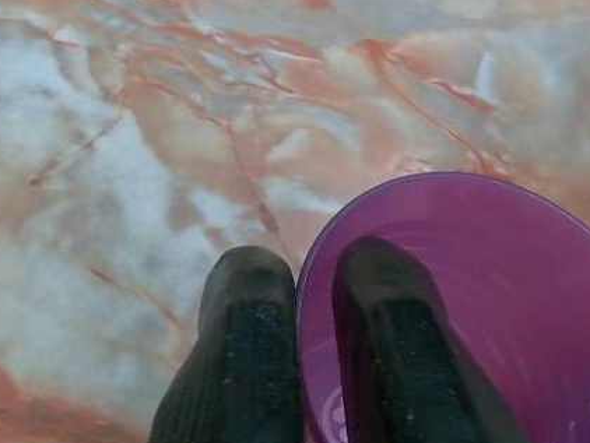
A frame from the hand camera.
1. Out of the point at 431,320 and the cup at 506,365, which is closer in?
point at 431,320
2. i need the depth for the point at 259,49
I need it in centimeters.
25.2
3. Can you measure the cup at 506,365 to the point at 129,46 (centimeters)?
19.1
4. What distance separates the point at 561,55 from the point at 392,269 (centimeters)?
24.9
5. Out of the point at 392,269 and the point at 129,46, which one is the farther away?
point at 129,46
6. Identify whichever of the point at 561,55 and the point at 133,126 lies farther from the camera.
point at 561,55
